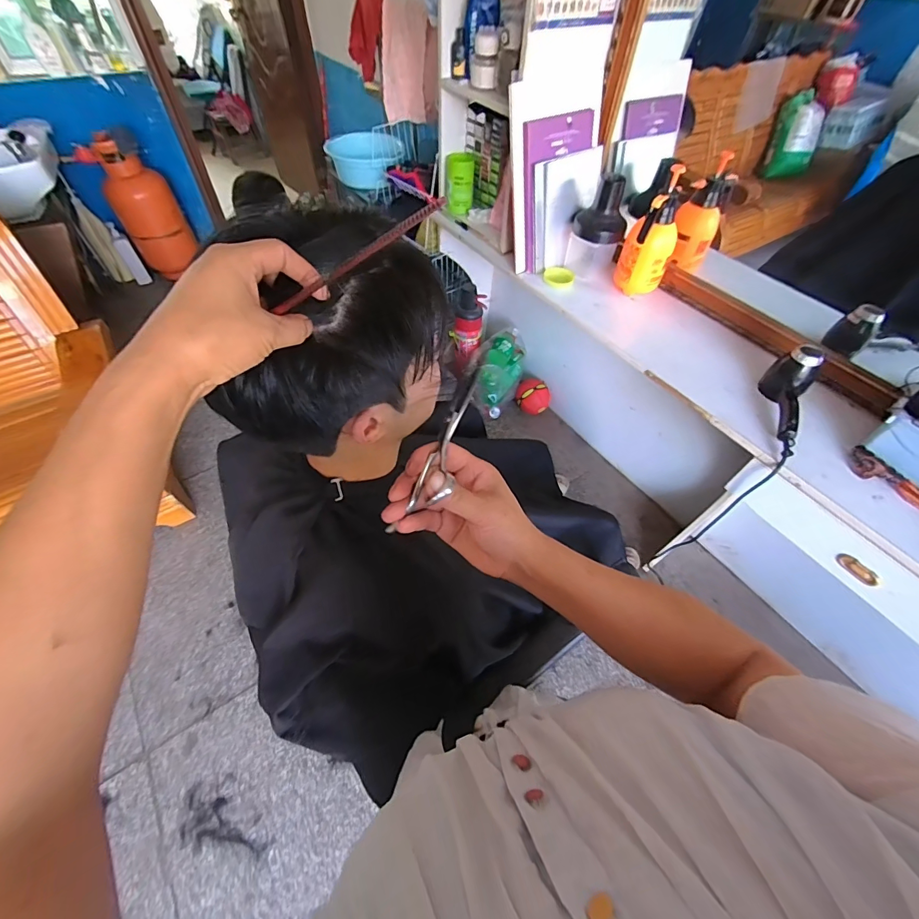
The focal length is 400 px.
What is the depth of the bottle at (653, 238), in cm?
113.3
